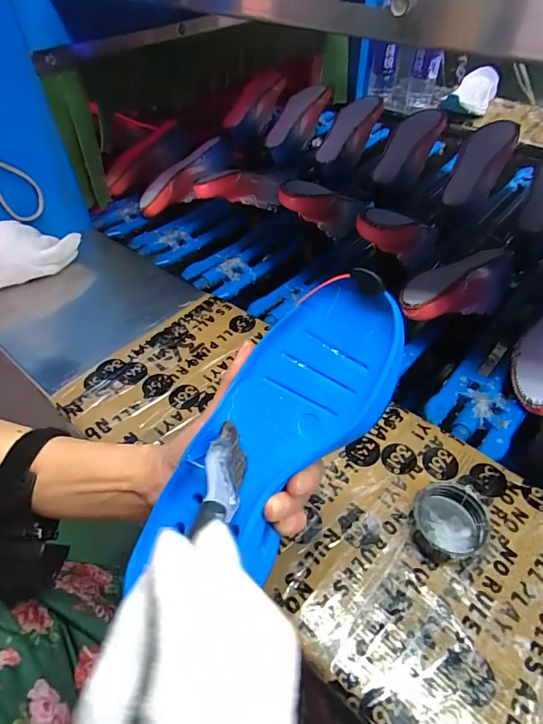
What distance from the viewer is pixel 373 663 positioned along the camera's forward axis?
1.011ft

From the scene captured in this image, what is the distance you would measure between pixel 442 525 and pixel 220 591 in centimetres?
25.2

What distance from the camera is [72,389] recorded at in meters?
0.49

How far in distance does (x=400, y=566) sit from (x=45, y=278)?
0.60 meters

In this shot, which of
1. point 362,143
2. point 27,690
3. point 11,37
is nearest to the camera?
point 27,690

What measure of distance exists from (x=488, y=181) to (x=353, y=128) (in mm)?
296

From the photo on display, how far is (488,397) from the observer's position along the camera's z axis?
50.1 cm

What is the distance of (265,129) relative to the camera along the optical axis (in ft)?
3.35

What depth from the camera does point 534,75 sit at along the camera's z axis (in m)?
1.03

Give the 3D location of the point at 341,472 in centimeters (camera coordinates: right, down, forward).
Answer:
(6.7, 10.6, 41.0)

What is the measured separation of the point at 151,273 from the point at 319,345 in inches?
17.50

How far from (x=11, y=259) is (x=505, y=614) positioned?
2.235 ft

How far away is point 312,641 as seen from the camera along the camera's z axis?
0.32 metres

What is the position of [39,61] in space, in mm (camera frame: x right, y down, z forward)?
(-310, -401, 572)

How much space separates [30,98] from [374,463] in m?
0.65

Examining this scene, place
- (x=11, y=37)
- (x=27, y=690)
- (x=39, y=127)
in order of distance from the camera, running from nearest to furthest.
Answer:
1. (x=27, y=690)
2. (x=11, y=37)
3. (x=39, y=127)

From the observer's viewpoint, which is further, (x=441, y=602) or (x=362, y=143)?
(x=362, y=143)

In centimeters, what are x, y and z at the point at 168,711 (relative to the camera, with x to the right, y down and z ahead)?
(-3.6, 12.3, 15.2)

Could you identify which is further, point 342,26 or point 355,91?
point 355,91

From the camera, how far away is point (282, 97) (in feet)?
3.72

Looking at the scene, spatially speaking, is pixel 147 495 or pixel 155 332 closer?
pixel 147 495

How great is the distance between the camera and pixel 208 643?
17.5cm

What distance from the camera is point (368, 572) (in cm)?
34.9
